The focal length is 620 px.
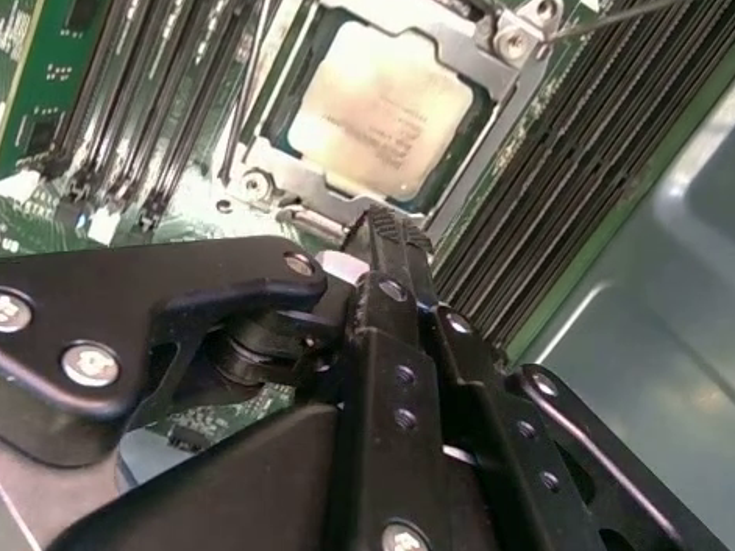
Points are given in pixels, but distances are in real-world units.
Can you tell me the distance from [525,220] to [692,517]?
0.116 m

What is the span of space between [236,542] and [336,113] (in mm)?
134

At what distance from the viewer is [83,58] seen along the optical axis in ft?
0.520

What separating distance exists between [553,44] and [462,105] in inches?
1.20

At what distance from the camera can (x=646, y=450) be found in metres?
0.165

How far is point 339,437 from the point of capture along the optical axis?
0.080m

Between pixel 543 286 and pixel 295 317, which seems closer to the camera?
pixel 295 317

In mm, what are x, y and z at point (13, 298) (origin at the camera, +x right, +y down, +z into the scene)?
(-41, 3, 69)

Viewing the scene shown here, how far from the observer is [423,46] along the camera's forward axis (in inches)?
6.67

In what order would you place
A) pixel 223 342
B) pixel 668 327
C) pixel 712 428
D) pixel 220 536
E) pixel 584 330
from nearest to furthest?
pixel 220 536 < pixel 223 342 < pixel 712 428 < pixel 668 327 < pixel 584 330

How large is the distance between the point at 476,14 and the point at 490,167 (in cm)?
4.4

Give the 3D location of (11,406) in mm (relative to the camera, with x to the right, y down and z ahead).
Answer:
(-37, 14, 63)

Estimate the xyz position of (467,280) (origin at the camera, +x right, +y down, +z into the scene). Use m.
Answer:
(0.033, 0.002, 0.208)

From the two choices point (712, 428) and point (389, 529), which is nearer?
point (389, 529)

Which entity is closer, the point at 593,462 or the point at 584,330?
the point at 593,462

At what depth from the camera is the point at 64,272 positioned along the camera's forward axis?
7.8 cm

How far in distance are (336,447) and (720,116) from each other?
0.566 feet

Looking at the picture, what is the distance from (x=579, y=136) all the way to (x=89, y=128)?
144 millimetres

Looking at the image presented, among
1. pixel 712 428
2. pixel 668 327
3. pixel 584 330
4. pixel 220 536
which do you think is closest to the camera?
pixel 220 536

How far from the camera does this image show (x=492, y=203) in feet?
0.646

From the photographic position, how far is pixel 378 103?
0.174 meters

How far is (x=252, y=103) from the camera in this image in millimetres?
175

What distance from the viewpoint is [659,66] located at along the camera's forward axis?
0.596 ft
